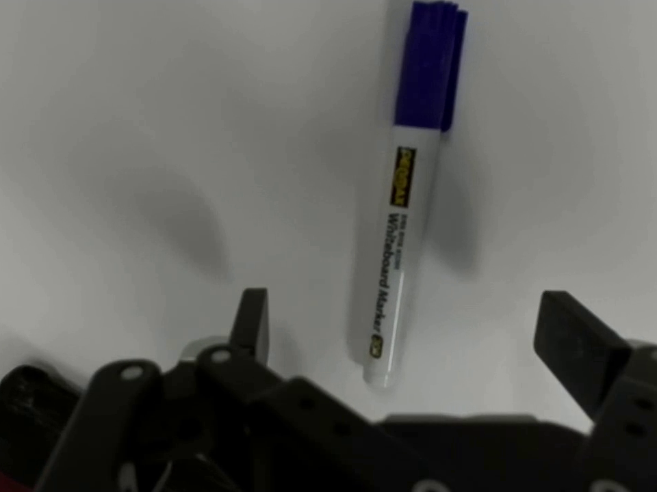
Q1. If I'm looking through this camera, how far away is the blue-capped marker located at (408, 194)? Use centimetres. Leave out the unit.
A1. 16.6

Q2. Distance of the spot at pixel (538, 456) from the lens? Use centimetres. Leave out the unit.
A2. 8.8

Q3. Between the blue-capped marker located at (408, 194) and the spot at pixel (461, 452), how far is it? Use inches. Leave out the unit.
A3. 3.7

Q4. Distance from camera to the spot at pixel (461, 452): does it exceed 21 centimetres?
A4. no

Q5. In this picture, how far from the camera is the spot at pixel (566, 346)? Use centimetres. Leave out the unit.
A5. 14.4

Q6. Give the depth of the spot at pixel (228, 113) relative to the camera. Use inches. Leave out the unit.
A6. 6.6

